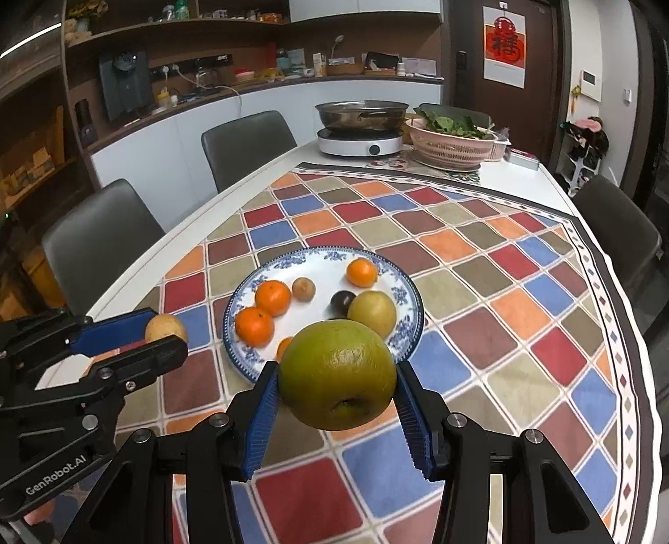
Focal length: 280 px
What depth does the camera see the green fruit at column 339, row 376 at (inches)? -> About 3.5 in.
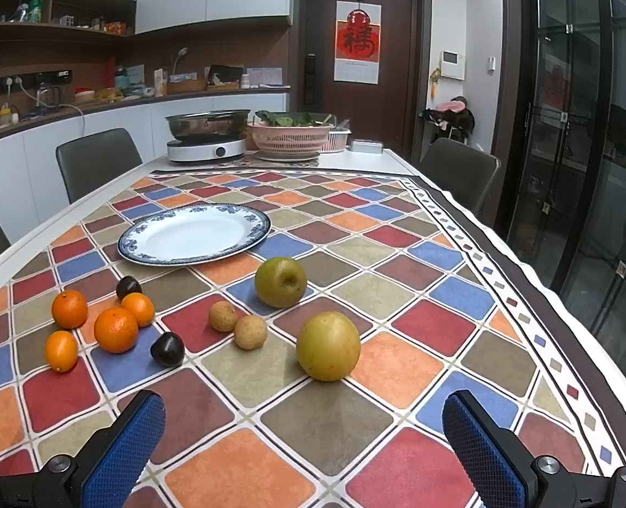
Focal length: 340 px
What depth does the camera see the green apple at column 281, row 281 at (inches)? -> About 11.6 in.
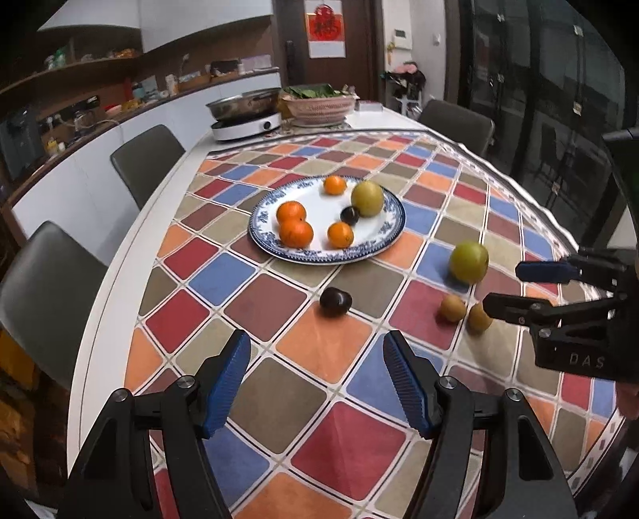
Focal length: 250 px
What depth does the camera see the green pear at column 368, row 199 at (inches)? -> About 12.3 in.
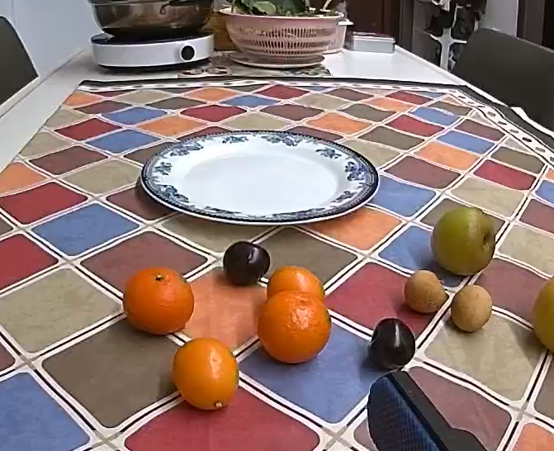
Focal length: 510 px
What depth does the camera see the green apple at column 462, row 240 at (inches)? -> About 13.1 in.
